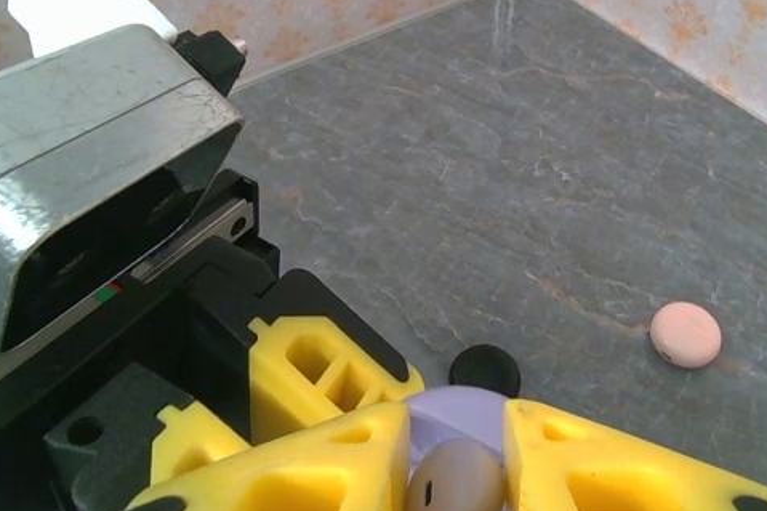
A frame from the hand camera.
[request] Is the closed pink round case at (686, 333) lost if only the right half of the frame is kept?
[reply] no
[request] Left or right: which direction should I push the closed pink round case at (686, 333) to close its gap with the photo's centre line?
[reply] left
